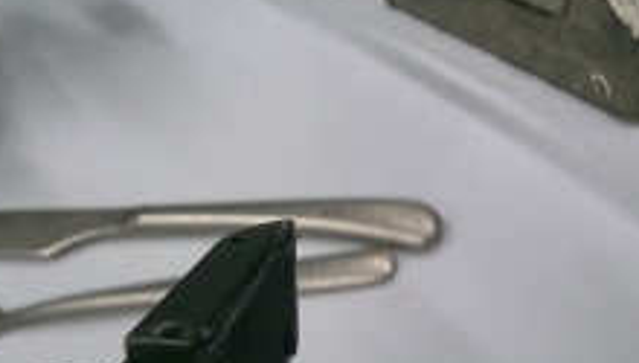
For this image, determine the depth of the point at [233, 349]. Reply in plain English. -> It's about 2.9in away.
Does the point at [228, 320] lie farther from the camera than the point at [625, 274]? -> No
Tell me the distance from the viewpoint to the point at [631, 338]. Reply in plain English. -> 6.2in from the camera.
